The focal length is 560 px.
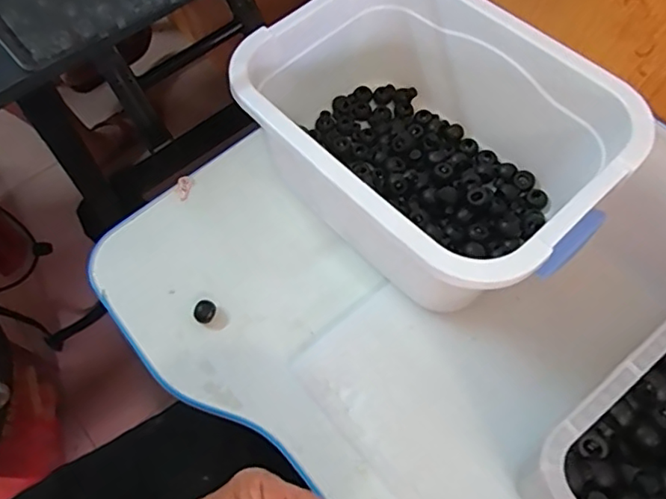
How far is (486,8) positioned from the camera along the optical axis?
42.2 centimetres

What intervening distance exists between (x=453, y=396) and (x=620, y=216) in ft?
0.589

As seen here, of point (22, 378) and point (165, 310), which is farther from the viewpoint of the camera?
point (22, 378)

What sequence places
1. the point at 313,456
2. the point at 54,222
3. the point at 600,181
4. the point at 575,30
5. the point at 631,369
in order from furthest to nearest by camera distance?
1. the point at 54,222
2. the point at 575,30
3. the point at 313,456
4. the point at 600,181
5. the point at 631,369

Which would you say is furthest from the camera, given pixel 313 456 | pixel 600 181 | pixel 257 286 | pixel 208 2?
pixel 208 2

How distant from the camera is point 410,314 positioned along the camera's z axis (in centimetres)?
43.7

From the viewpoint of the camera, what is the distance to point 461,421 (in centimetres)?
40.3

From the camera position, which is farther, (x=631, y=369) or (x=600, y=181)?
(x=600, y=181)

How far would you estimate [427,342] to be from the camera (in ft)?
1.402

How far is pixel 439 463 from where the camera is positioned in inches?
15.66

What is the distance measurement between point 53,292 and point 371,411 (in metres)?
0.921

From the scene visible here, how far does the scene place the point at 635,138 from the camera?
14.04 inches

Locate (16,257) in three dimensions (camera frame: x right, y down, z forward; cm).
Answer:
(-62.8, 1.6, 105.9)

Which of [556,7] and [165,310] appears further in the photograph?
[556,7]

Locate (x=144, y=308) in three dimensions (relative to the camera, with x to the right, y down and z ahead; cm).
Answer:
(-15.0, 4.7, 43.5)

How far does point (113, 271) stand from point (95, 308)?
72.2 centimetres

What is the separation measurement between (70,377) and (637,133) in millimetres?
1015

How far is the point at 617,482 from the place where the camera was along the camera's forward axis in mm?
302

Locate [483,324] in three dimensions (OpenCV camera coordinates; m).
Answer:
(0.111, 0.055, 0.432)

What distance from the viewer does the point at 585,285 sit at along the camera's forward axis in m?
0.427

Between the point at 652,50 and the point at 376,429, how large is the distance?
15.58 inches

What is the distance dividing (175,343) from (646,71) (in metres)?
0.470

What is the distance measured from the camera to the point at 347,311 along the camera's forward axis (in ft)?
1.452
